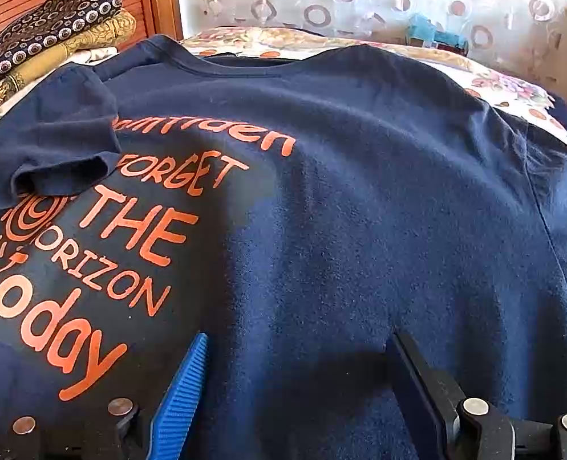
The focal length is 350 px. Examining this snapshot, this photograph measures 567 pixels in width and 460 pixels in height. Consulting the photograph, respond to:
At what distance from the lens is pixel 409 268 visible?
172 millimetres

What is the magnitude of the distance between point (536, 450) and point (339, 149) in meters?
0.206

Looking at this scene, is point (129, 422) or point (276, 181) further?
point (276, 181)

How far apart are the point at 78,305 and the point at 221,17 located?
2.202 metres

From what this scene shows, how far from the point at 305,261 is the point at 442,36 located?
1.844 metres

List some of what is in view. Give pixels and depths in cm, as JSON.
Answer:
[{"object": "navy shirt", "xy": [329, 202], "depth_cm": 19.9}]

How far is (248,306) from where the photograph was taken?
6.08 inches

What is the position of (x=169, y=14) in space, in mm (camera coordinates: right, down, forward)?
(-705, -1316, 1780)

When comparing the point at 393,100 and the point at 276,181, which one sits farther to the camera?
the point at 393,100

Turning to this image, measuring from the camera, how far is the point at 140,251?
0.189 metres

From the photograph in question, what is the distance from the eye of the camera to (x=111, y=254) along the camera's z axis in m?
0.188

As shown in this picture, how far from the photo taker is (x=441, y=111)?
10.57 inches

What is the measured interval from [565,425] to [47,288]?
0.794ft

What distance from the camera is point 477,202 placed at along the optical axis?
198 mm

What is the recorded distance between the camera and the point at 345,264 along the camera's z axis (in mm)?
174

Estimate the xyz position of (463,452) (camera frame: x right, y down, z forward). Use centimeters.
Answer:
(4.1, 5.1, 6.1)

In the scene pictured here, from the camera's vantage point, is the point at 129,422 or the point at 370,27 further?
the point at 370,27

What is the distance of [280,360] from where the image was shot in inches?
5.58
